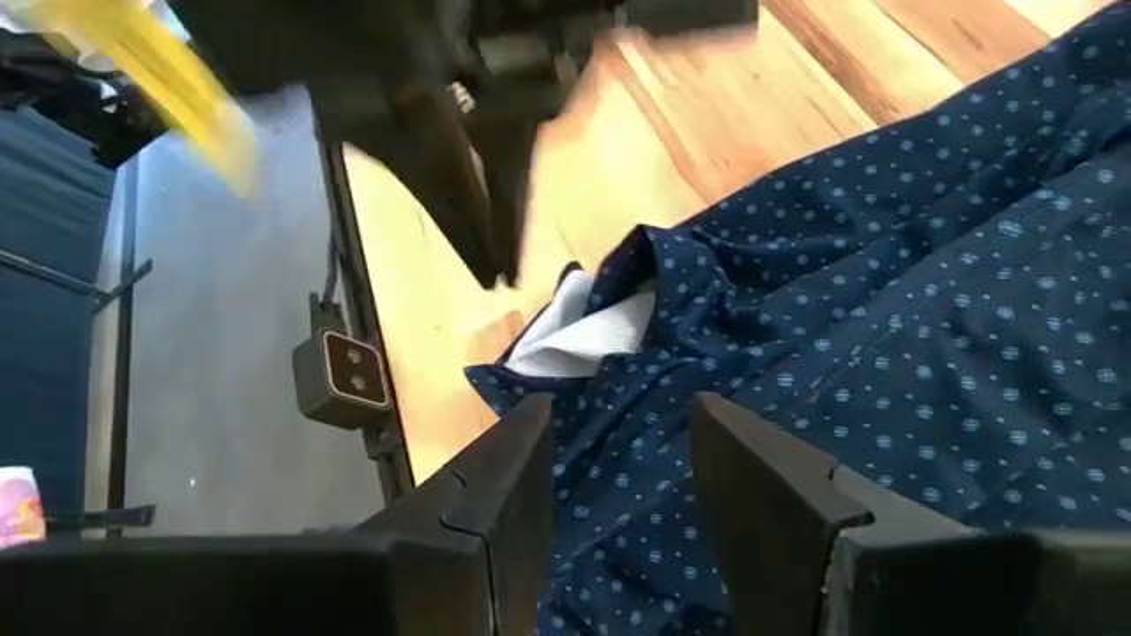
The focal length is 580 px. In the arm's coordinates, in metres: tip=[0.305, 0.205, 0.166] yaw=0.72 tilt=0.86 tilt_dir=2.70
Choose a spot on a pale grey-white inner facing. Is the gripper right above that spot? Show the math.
Pale grey-white inner facing: pixel (584, 331)
Going straight down, the gripper lands at: (759, 502)
Error right in the image ≈ -0.069 m
Error up in the image ≈ 0.081 m
Image right, in the arm's axes = (cos(yaw), sin(yaw)) = (cos(0.72), sin(0.72)) = (0.752, 0.659)
Image up, in the arm's axes = (-sin(yaw), cos(yaw)) = (-0.659, 0.752)
Move = error right × image right + error up × image up = -0.069 × (0.752, 0.659) + 0.081 × (-0.659, 0.752) = (-0.105, 0.015) m
New position = tip + move = (0.305, 0.205) + (-0.105, 0.015) = (0.200, 0.220) m
Length of the move = √((-0.105)² + 0.015²) = 0.106 m
Lined up (within 0.02 m)? 0.106 ≥ 0.02, so no
